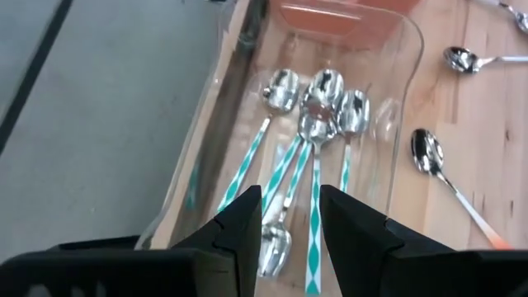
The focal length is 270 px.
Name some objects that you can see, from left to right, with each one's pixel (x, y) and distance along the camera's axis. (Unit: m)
1. teal and white spoon: [276, 241], 0.263 m
2. silver spoon: [280, 96], 0.301 m
3. teal and white spoon: [317, 126], 0.286 m
4. silver spoon: [326, 88], 0.289 m
5. terracotta container: [335, 22], 0.283 m
6. silver spoon: [353, 110], 0.285 m
7. clear plastic tray: [377, 52], 0.323 m
8. silver spoon: [426, 151], 0.268 m
9. silver spoon: [461, 59], 0.294 m

